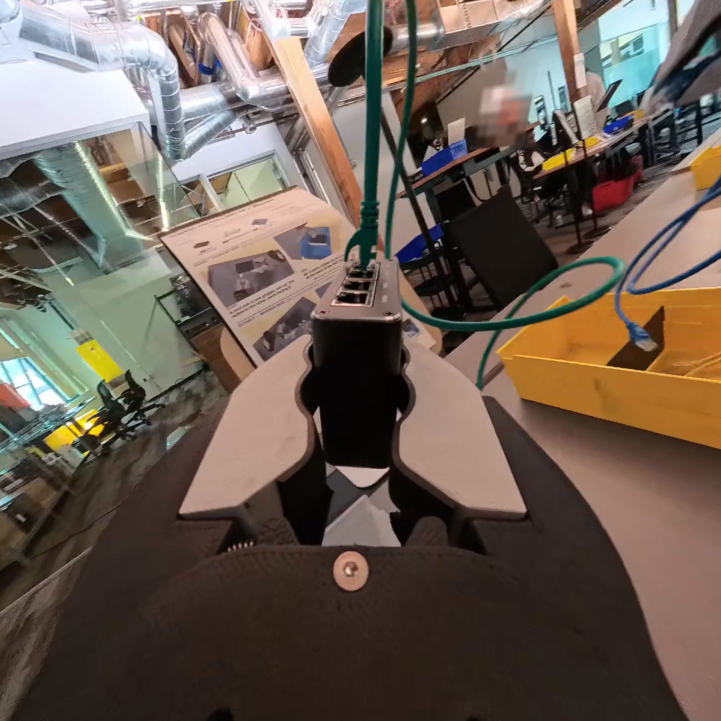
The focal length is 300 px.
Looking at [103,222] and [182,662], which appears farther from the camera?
[103,222]

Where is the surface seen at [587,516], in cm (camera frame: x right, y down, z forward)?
(4.6, 3.2, 6.1)

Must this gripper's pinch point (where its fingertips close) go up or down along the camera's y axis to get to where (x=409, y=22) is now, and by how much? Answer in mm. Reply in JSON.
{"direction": "up", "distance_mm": 189}

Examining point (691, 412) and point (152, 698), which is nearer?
point (152, 698)

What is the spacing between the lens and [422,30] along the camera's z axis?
3603 mm

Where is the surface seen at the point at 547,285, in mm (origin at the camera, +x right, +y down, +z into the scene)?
(614, -246, 992)

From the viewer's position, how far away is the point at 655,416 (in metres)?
0.365

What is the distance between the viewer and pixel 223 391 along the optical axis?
443.7 centimetres

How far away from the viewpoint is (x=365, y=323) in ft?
0.282

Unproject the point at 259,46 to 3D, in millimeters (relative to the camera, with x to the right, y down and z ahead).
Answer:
(-923, -2871, 2768)

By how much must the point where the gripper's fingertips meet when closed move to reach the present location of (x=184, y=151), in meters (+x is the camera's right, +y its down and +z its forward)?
(-1.654, -1.948, 2.694)

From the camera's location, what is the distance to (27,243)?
456.9 centimetres

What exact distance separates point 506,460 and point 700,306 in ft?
1.908

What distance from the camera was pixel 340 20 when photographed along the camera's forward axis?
253.3cm

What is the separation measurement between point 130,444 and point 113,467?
636 mm

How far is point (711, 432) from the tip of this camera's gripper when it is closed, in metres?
0.431

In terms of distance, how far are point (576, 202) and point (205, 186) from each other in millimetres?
4273

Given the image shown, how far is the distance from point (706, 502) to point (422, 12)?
5.955m

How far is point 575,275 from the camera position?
96.1 centimetres

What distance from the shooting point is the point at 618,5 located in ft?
14.580

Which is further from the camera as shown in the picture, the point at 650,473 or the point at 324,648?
the point at 650,473

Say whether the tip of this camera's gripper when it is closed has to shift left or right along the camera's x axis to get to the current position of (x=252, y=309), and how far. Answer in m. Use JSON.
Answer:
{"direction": "left", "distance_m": 0.164}

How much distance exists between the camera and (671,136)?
14.220ft

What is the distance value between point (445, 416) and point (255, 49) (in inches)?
160.36

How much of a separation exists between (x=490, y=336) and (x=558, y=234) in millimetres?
3916

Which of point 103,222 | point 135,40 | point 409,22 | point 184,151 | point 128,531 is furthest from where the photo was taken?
point 103,222

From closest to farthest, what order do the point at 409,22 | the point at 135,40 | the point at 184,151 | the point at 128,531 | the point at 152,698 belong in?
the point at 152,698
the point at 128,531
the point at 409,22
the point at 135,40
the point at 184,151
